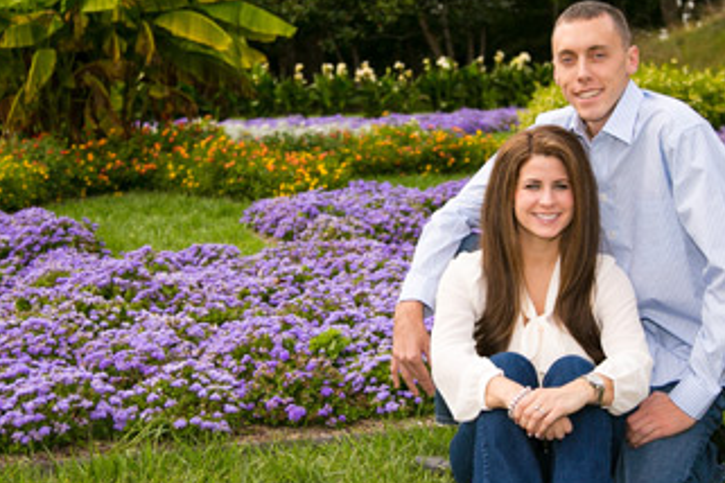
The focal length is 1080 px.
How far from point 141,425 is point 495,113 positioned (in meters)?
10.7

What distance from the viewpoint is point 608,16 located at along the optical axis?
339cm

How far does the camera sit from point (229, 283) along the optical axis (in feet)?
20.1

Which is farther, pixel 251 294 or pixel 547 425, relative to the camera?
pixel 251 294

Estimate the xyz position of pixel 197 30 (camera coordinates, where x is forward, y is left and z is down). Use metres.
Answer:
(10.54, 1.60, -2.06)

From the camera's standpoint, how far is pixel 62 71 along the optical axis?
11.0 m

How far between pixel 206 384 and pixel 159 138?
723cm

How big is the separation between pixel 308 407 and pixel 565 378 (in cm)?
160

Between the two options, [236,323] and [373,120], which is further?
[373,120]

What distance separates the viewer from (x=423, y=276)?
12.0 feet

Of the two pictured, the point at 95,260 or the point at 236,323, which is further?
the point at 95,260

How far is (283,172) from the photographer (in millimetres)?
10025

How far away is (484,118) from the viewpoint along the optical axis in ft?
45.8

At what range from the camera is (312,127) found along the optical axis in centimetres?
1347

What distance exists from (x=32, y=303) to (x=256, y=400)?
1828 mm

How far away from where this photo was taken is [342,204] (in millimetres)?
8349

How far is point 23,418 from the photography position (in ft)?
13.4

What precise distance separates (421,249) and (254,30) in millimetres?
8095

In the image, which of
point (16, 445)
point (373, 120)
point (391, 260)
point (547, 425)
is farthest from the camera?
point (373, 120)

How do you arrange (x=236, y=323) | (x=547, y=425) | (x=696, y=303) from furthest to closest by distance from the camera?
(x=236, y=323)
(x=696, y=303)
(x=547, y=425)

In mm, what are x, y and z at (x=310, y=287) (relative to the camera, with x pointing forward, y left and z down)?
(5966, 284, 254)

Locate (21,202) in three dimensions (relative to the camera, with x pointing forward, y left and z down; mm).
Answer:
(9551, 2979, -348)

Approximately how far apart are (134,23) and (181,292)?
218 inches
